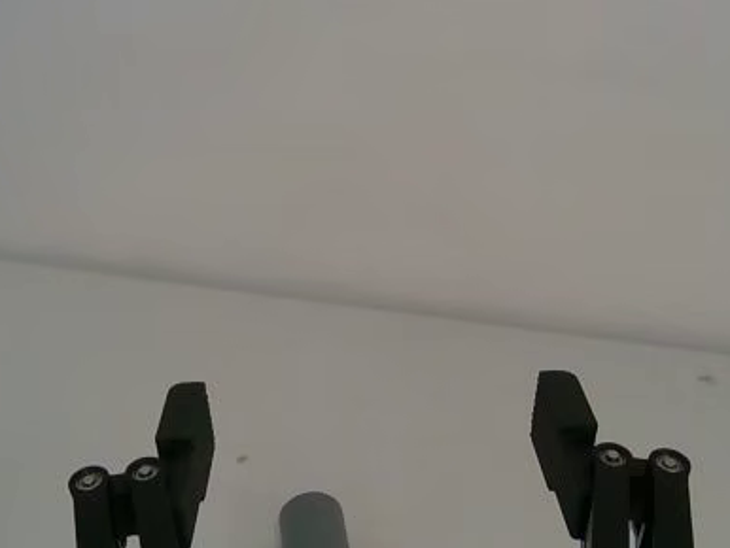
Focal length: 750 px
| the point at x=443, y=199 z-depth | 0.437 m |
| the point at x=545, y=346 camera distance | 0.445 m |
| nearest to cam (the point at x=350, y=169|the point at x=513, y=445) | The point at x=513, y=445 |
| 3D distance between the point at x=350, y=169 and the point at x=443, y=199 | 0.056 m |
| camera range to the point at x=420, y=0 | 0.382 m |
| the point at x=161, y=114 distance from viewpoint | 0.434 m |
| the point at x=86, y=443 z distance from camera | 0.352 m |
